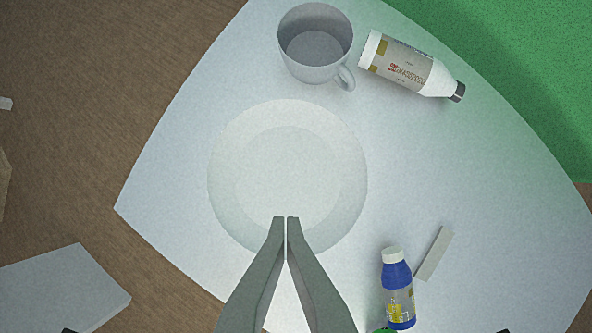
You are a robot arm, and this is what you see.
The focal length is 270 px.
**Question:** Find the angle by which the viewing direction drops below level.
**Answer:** Approx. 87 deg

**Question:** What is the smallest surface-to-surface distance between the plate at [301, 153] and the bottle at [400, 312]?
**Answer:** Approx. 54 mm

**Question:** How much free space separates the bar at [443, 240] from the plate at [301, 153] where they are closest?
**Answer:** Approx. 126 mm

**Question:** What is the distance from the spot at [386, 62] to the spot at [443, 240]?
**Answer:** Approx. 261 mm

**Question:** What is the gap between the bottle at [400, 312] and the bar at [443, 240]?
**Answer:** Approx. 12 mm

